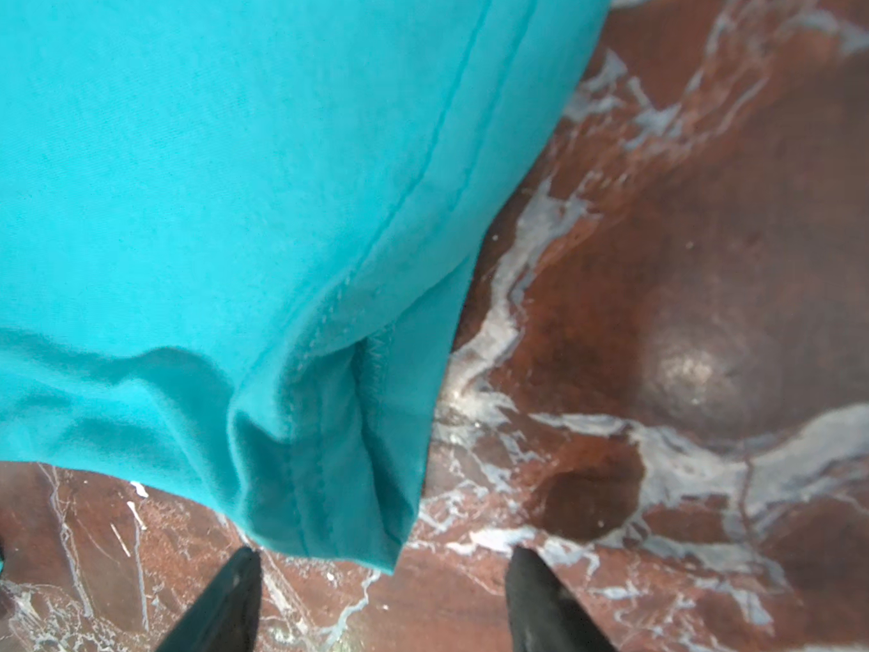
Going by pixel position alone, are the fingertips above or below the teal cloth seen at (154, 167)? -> below
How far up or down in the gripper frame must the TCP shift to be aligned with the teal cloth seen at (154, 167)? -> up by 7.2 cm
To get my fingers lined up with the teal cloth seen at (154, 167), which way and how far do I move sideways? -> left by 5.1 cm
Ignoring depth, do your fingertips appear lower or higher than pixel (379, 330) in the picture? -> lower
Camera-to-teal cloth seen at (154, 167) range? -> 9.9 cm
